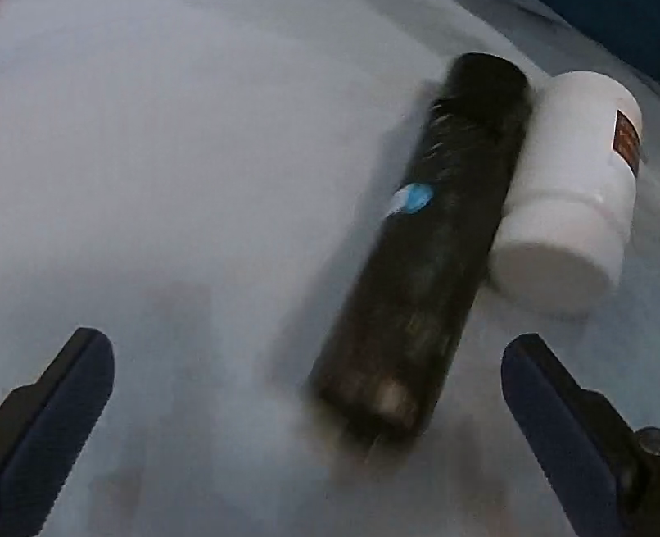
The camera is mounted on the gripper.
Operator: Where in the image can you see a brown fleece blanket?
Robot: Not in this picture
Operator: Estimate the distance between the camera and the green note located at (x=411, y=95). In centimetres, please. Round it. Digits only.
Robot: Can't see any green note
Operator: Do you see a black tube anywhere?
Robot: Yes
